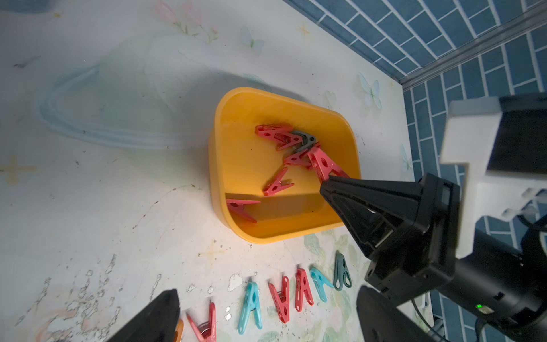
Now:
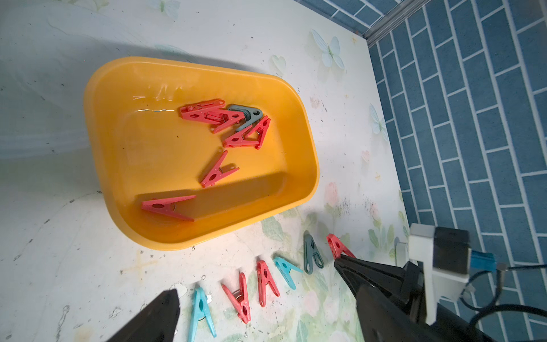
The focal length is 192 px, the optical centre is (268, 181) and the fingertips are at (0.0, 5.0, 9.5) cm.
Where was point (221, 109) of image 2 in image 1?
[287, 131]
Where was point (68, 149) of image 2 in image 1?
[177, 147]
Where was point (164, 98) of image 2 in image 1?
[248, 118]
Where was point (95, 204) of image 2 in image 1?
[188, 195]
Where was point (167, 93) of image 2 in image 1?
[251, 114]
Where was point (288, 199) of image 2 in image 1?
[328, 219]
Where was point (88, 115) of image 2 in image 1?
[216, 128]
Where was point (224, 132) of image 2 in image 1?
[286, 151]
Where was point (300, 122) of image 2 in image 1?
[351, 153]
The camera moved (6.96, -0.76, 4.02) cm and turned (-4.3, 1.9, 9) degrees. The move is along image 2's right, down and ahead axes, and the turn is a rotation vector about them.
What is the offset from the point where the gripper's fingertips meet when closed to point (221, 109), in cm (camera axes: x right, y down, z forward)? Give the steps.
Same point in image 1: (287, 131)
Lens distortion: small
Corrected for the turn = (287, 131) rotated by (4.3, -1.9, -9) degrees = (272, 114)
Disparity in x = 272 − 221 = 51 px
Pixels from centre = 272 − 268 = 4 px
Depth = (focal length × move right − pixels from centre × move ahead) ÷ disparity = (192 × 6.96 − 4 × 4.02) ÷ 51 = (1336.32 − 16.08) ÷ 51 = 1320.24 ÷ 51 = 25.9 cm
Right of the camera ≈ -6.3 cm
Down from the camera ≈ -9.1 cm
From the fingertips = (right, down, depth) − fingertips = (-6.3, -9.1, 25.9) − (0.0, 5.0, 9.5) = (-6.3, -14.1, 16.4) cm
If I closed now, would that point be between the fingertips? no
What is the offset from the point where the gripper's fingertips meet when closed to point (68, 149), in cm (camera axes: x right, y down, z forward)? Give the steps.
Same point in image 1: (177, 147)
Lens distortion: small
Corrected for the turn = (177, 147) rotated by (4.3, -1.9, -9) degrees = (162, 147)
Disparity in x = 162 − 68 = 94 px
Pixels from centre = 162 − 268 = -106 px
Depth = (focal length × move right − pixels from centre × move ahead) ÷ disparity = (192 × 6.96 − (-106) × 4.02) ÷ 94 = (1336.32 − (-426.12)) ÷ 94 = 1762.44 ÷ 94 = 18.7 cm
Right of the camera = (x − centre x) × depth ÷ focal length = (68 − 268) × 18.7 ÷ 192 = -19.5 cm
Down from the camera = (y − centre y) × depth ÷ focal length = (149 − 181) × 18.7 ÷ 192 = -3.1 cm
From the fingertips = (right, down, depth) − fingertips = (-19.5, -3.1, 18.7) − (0.0, 5.0, 9.5) = (-19.5, -8.1, 9.2) cm
If I closed now, would that point be between the fingertips? no
